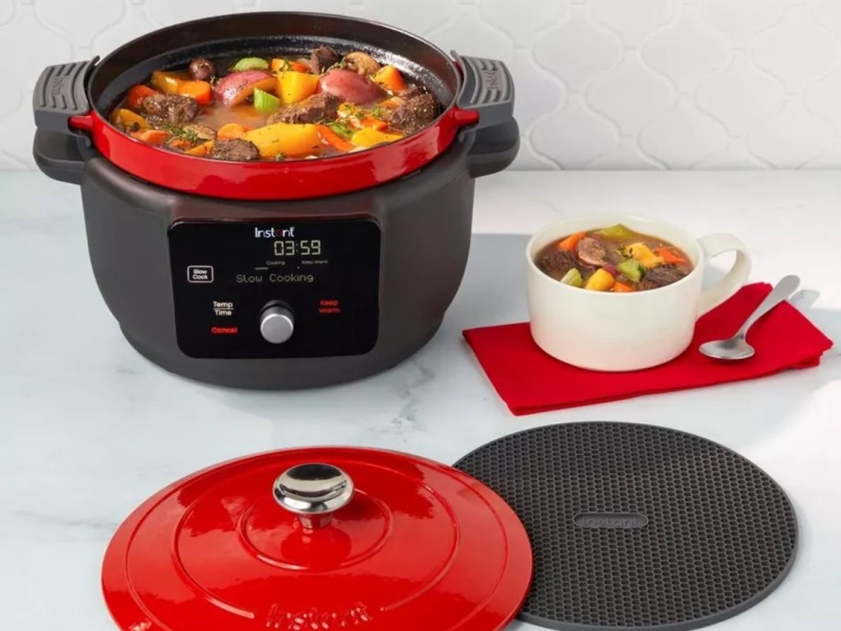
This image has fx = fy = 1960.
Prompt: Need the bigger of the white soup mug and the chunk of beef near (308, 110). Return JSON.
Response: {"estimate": "white soup mug"}

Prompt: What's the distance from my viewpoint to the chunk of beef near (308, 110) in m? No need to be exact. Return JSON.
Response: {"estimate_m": 1.5}

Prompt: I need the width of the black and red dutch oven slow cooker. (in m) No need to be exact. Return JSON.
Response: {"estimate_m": 0.3}

